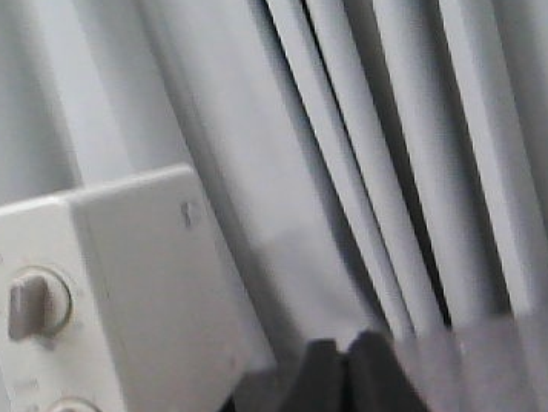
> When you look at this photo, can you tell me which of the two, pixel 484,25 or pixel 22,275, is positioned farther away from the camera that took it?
pixel 484,25
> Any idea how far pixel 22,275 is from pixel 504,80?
0.455 m
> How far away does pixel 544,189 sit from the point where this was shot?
0.684 m
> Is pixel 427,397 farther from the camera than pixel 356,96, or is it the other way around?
pixel 356,96
